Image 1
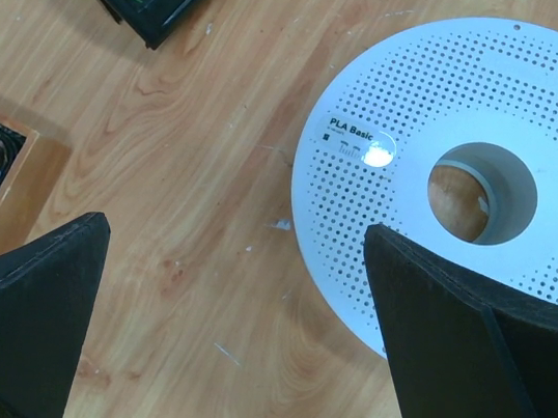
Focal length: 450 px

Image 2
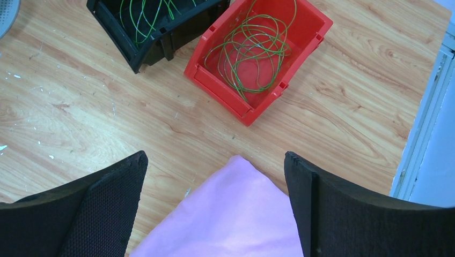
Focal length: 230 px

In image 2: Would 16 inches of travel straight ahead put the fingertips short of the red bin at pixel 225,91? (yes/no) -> No.
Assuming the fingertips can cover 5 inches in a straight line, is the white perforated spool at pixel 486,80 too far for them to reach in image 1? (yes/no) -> Yes.
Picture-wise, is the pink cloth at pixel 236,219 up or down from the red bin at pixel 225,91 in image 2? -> Down.
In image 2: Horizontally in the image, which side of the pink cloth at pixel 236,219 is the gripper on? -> Left.
